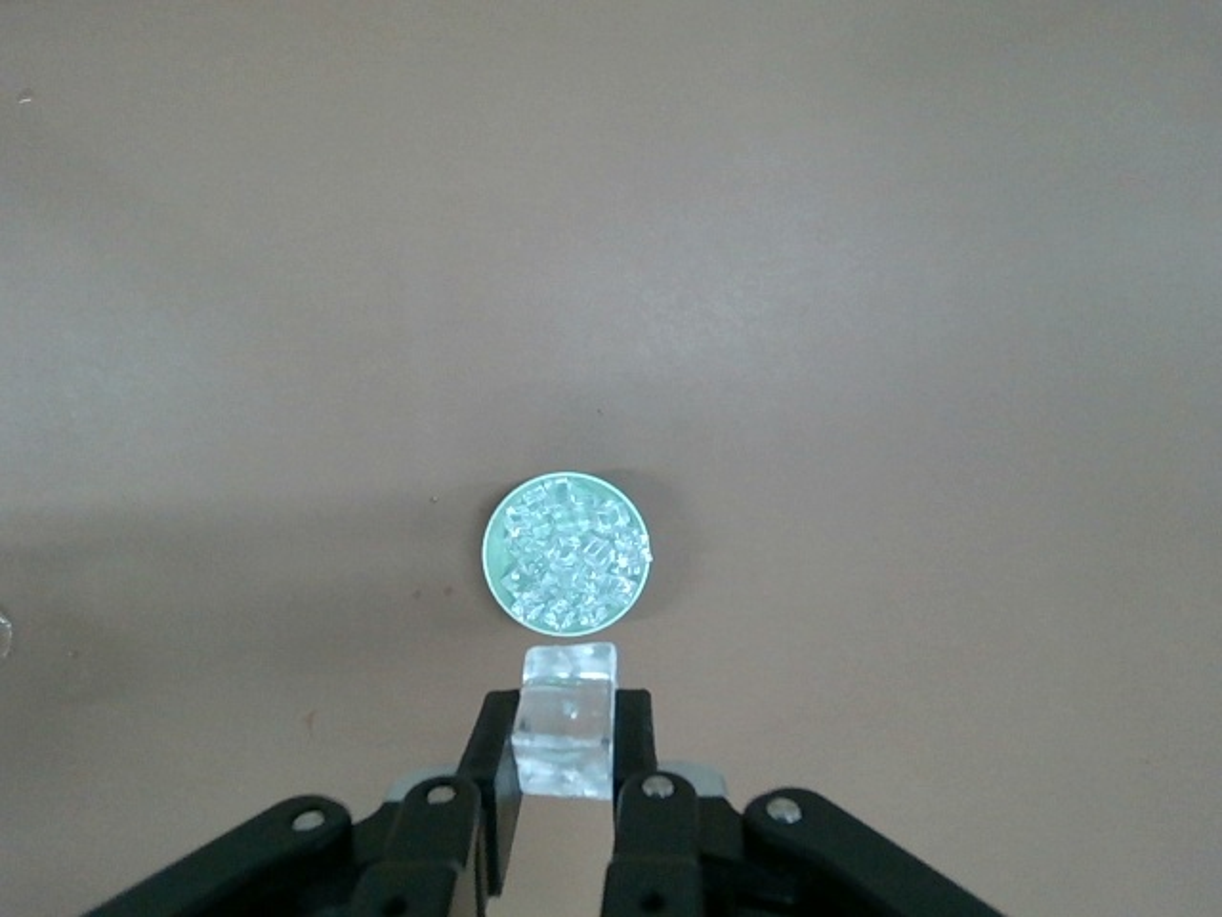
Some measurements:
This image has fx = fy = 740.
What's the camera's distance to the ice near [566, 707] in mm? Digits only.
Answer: 149
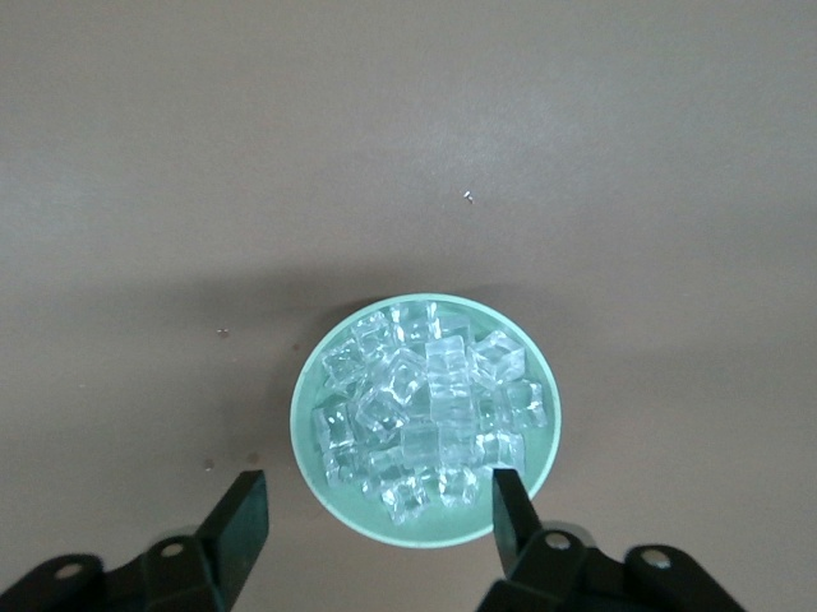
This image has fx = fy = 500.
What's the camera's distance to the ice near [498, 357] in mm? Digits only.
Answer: 249
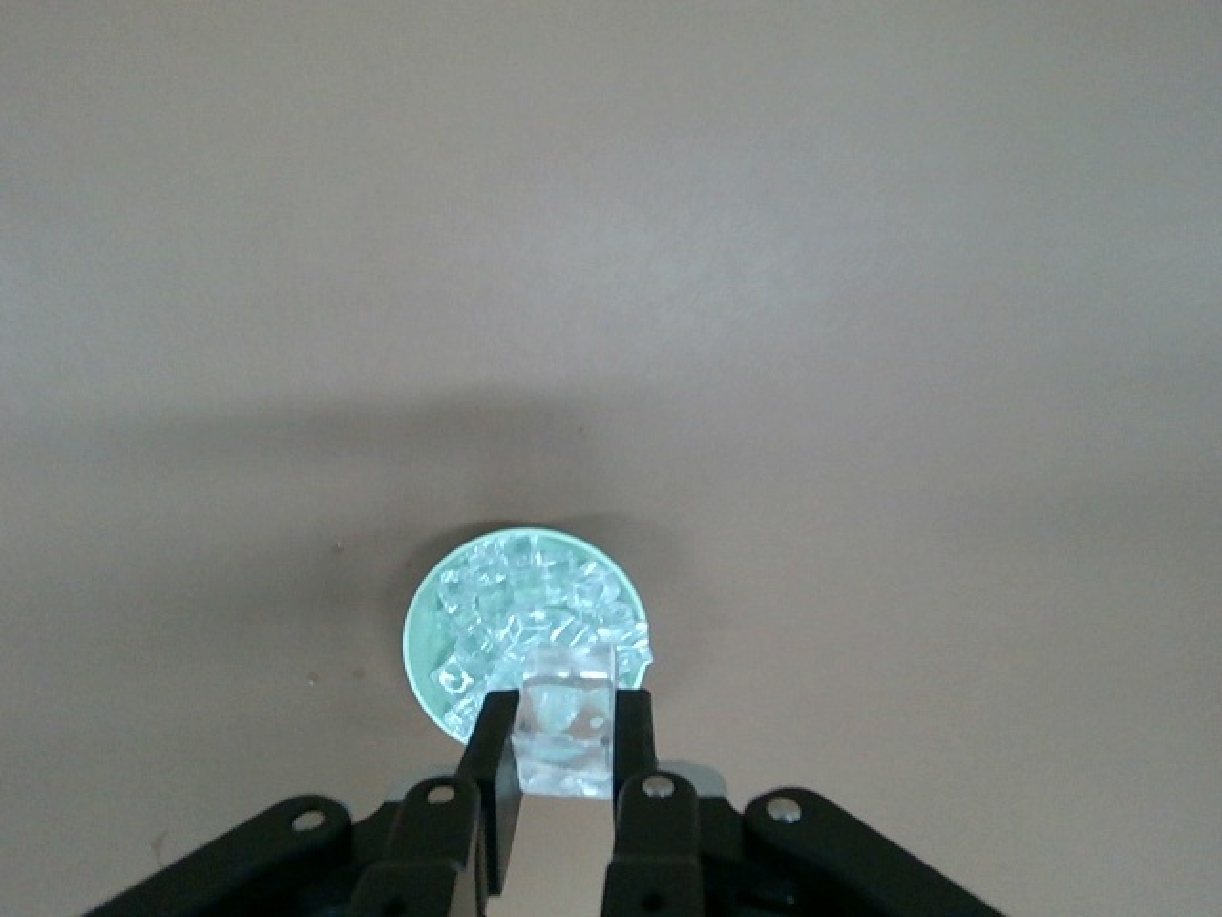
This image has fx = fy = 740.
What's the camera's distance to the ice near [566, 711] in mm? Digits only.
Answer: 149
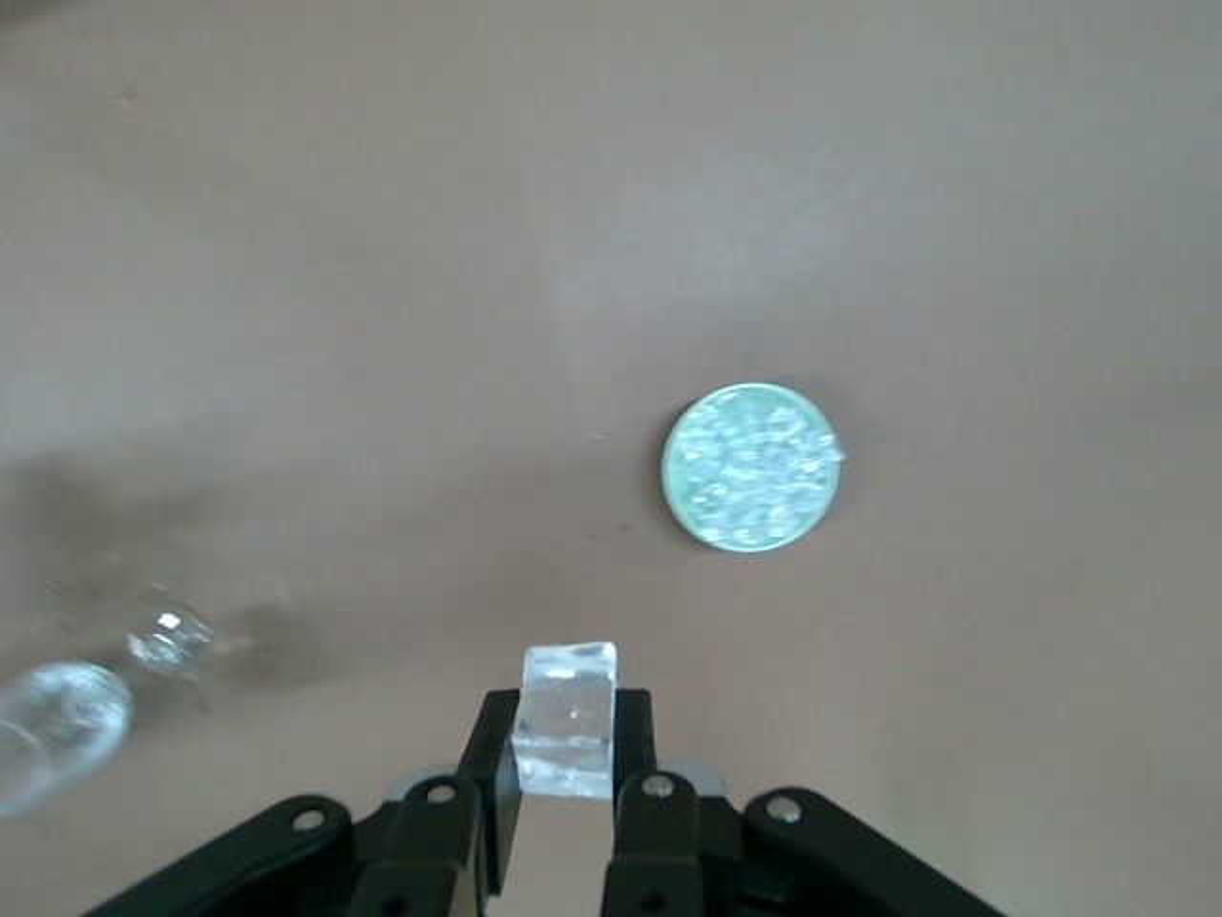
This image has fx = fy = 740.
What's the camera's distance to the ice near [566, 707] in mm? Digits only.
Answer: 148
